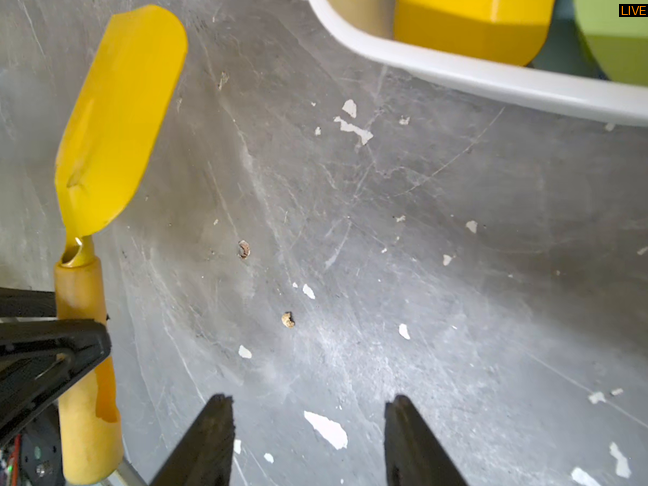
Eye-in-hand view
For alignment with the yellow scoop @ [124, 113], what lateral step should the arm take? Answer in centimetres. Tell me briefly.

7.0 cm to the left to line up with the yellow scoop @ [124, 113].

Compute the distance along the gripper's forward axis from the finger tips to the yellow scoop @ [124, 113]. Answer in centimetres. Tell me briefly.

That'd be 7.9 cm.

